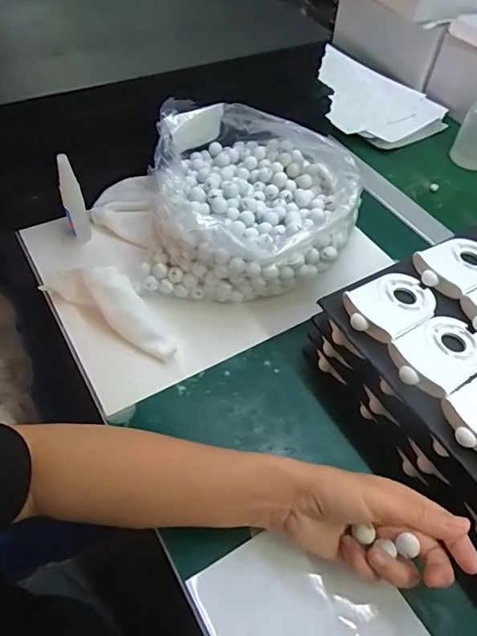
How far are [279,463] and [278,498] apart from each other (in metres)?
0.02

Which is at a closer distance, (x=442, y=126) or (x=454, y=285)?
(x=454, y=285)

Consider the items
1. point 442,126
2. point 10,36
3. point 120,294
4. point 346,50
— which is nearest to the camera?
point 120,294

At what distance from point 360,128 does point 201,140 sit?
0.29m

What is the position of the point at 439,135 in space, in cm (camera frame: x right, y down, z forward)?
(32.1, -29.2, 75.6)

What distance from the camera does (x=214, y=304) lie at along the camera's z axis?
51.6 cm

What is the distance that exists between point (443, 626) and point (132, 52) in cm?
68.7

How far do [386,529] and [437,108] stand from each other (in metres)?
0.67

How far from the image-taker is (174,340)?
47.8 centimetres

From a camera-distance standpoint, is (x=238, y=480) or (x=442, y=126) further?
(x=442, y=126)

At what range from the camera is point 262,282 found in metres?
0.48

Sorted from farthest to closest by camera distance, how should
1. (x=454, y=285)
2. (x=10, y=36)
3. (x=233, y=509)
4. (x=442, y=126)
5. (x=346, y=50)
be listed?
(x=346, y=50), (x=442, y=126), (x=10, y=36), (x=454, y=285), (x=233, y=509)

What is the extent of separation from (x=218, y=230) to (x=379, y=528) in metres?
0.28

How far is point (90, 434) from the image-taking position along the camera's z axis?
14.53 inches

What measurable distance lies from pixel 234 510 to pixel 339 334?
176 millimetres

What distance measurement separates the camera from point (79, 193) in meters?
0.51

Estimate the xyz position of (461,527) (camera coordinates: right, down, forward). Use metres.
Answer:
(0.140, 0.132, 0.298)

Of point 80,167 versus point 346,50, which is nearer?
point 80,167

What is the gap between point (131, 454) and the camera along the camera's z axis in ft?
1.17

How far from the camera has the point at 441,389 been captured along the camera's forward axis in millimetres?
361

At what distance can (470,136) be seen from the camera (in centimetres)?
68.5

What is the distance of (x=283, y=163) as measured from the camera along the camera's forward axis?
549 millimetres

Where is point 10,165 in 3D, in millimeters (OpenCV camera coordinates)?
(-247, -165, 512)
